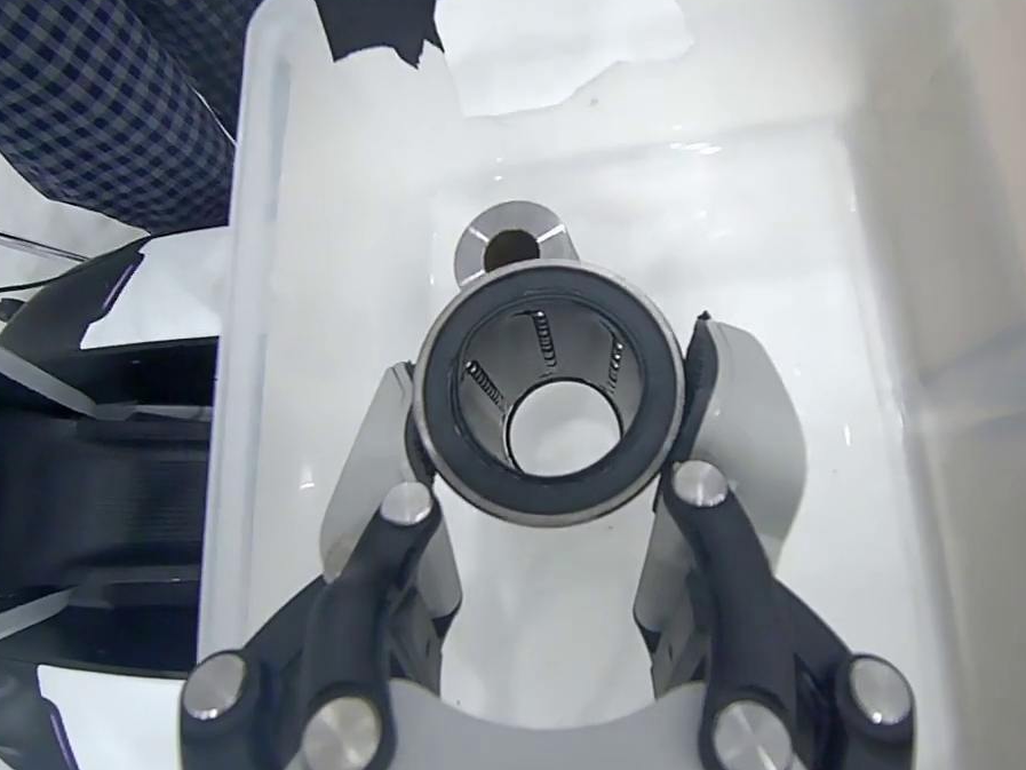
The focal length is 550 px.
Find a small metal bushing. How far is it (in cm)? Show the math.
Position in the image: (515, 241)
Edge pixels: (454, 252), (563, 224)
Size in pixels = √((563 - 454)² + (252 - 224)²) = 113 px
Real size ≈ 3.6 cm
Depth = focal length × real size / size in pixels = 550 × 3.6 / 113 = 17.5 cm
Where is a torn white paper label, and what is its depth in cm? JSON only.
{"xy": [556, 28], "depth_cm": 16.0}
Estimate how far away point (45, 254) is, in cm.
79.4
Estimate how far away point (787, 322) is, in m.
0.194
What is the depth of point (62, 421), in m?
0.518
